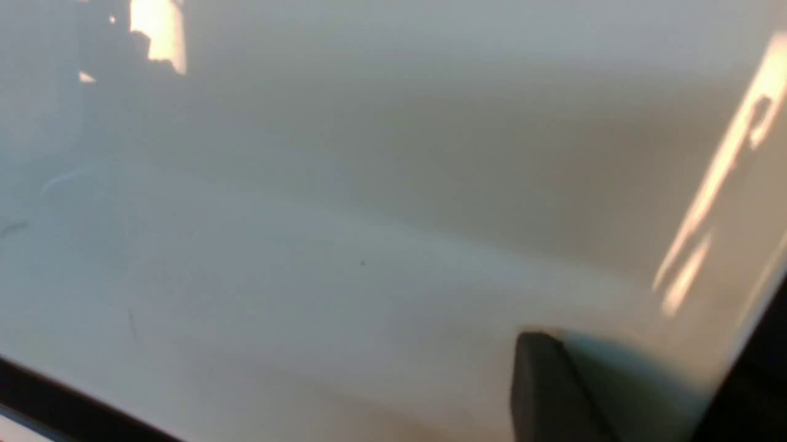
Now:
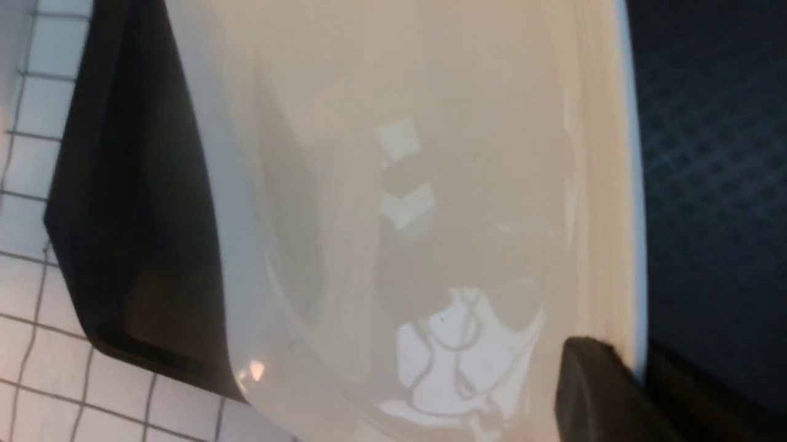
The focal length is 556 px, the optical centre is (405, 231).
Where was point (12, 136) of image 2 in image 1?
out of view
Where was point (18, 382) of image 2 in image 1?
out of view
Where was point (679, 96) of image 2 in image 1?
out of view
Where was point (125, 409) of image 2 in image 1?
out of view
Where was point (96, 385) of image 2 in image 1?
out of view
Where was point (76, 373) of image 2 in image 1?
out of view
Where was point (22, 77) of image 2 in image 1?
out of view
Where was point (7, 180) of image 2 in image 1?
out of view
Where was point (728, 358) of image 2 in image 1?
out of view
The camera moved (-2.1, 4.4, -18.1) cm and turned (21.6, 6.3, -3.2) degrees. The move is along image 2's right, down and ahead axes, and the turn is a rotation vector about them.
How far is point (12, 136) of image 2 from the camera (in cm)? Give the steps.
In image 1: out of view, so can't triangulate
Depth by eye: about 37.1 cm
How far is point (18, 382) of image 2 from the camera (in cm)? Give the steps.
In image 1: out of view, so can't triangulate
Depth by eye: about 36.4 cm
